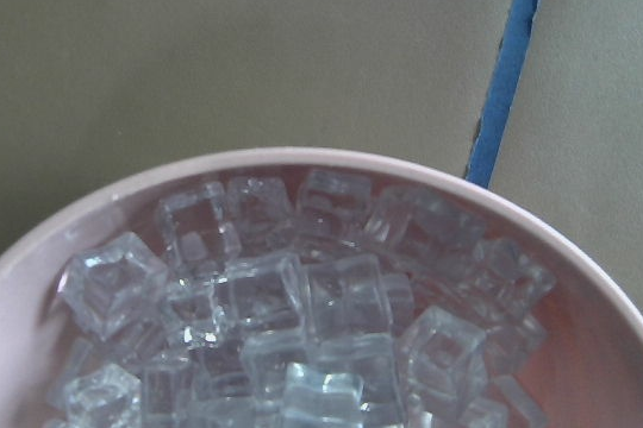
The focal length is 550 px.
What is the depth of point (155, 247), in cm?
17.6
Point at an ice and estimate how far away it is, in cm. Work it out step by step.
Location: (112, 282)
Endpoints: (71, 310), (154, 256)
Span in the image = √((154 − 71)² + (310 − 256)²) = 99 px
Physical span ≈ 3.0 cm
Distance from the camera = focal length × physical span ÷ span in the image = 550 × 3.0 ÷ 99 = 16.7 cm
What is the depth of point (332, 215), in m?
0.170
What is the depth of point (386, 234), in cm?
16.2
